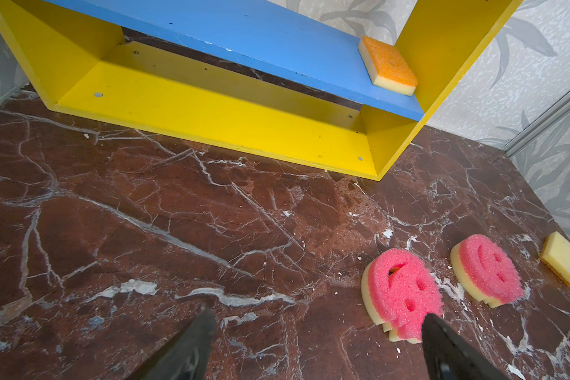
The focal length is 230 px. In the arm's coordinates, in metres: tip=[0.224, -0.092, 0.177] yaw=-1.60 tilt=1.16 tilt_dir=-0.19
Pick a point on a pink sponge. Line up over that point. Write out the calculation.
Pink sponge: at (402, 291)
Spot straight below the gripper: (253, 364)
Error right in the image: about 0.166 m
Error up in the image: about 0.071 m
Image right, in the arm's axes = (cos(yaw), sin(yaw)) = (cos(-1.60), sin(-1.60)) = (-0.029, -1.000)
Image up, in the arm's axes = (-sin(yaw), cos(yaw)) = (1.000, -0.029)
Move = error right * image right + error up * image up = 0.166 * (-0.029, -1.000) + 0.071 * (1.000, -0.029) = (0.066, -0.168) m
Goal = tip + move = (0.224, -0.092) + (0.066, -0.168) = (0.290, -0.260) m
Distance to move = sqrt(0.066^2 + (-0.168)^2) = 0.180 m
Lined up already (within 0.02 m)? 0.180 >= 0.02, so no
